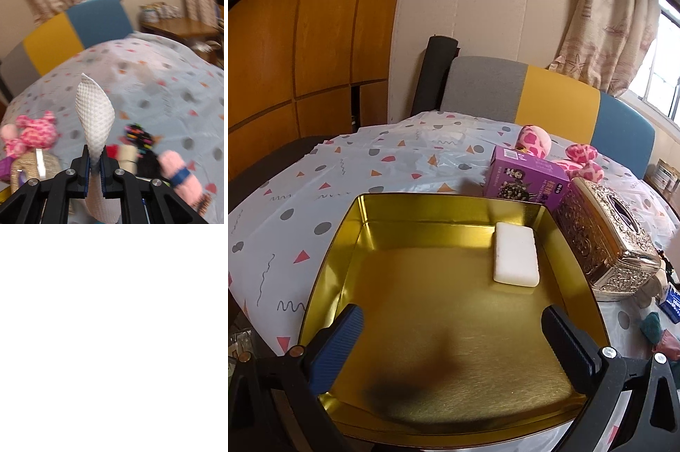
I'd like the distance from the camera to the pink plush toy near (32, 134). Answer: It's 29.9 cm away.
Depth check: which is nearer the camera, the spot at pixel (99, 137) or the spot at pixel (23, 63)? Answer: The spot at pixel (99, 137) sits closer.
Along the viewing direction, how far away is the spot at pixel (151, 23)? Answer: It's about 76.5 cm away.
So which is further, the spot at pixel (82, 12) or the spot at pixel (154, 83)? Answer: The spot at pixel (82, 12) is the more distant one.
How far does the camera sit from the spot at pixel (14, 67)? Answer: 69.5 cm or so.
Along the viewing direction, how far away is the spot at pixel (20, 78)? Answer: Maybe 75.7 cm.
